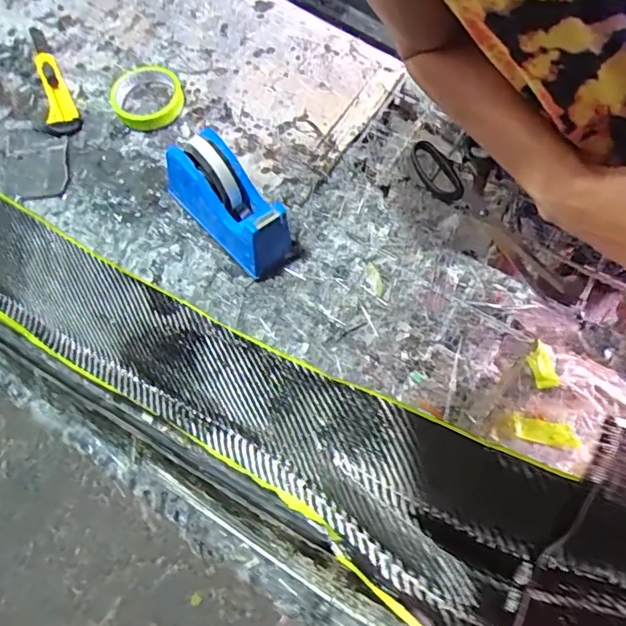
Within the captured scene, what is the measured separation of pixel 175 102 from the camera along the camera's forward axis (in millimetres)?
671

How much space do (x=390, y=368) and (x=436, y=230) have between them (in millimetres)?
178

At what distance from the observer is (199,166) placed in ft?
1.786

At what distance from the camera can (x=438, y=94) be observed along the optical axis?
1.489ft

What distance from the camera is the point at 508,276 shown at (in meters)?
0.585

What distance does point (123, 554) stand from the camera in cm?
121.6

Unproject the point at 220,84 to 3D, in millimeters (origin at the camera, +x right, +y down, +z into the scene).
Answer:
(-123, -304, 688)

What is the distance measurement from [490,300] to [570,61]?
0.306 m

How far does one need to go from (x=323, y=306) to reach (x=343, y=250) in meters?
0.073

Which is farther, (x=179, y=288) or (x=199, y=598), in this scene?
(x=199, y=598)

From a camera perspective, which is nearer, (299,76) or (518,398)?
(518,398)

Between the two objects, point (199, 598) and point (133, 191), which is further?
point (199, 598)

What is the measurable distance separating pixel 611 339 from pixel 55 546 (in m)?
1.262

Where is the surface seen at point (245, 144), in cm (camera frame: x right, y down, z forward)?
(-8.5, -21.4, 65.8)

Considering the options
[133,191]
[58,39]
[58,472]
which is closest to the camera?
[133,191]

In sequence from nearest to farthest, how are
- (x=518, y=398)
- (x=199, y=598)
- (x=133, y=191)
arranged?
(x=518, y=398)
(x=133, y=191)
(x=199, y=598)

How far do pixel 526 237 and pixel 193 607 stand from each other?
1080 mm

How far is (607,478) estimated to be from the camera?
1.067 feet

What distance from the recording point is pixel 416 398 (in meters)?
0.537

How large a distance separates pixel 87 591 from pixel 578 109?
1341mm

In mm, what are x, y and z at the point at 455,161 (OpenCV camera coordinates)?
(174, -186, 634)

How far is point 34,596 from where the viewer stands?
1.198m

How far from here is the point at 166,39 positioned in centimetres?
72.3
